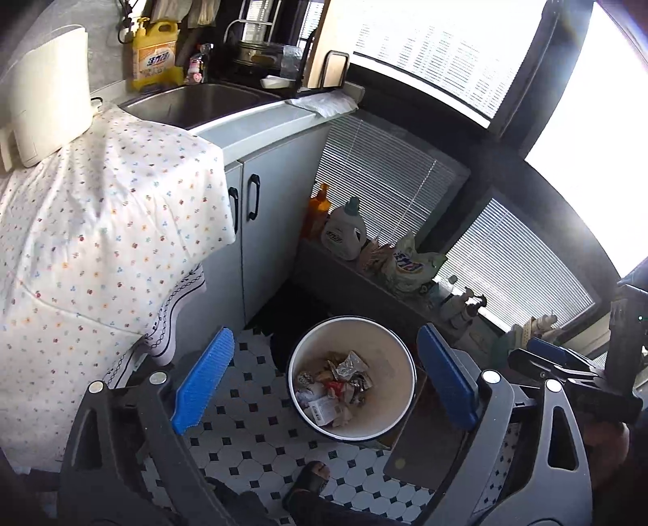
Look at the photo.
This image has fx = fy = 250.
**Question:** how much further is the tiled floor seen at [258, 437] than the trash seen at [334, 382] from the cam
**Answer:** 22.8 centimetres

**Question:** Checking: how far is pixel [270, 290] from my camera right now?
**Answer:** 104.7 centimetres

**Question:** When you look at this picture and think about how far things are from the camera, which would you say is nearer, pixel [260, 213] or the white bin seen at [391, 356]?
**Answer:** the white bin seen at [391, 356]

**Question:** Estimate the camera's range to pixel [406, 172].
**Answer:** 74.8 centimetres

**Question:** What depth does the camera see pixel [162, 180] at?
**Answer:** 25.6 centimetres

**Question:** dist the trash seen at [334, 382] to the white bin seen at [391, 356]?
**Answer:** 18.5 centimetres

